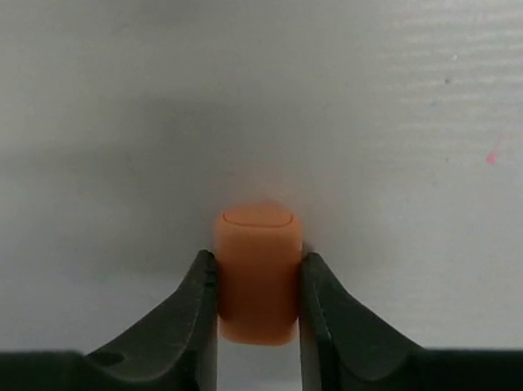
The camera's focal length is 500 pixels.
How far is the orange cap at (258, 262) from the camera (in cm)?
13.9
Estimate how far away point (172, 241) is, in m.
0.149
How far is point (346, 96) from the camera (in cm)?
12.7
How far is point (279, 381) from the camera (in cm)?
16.8
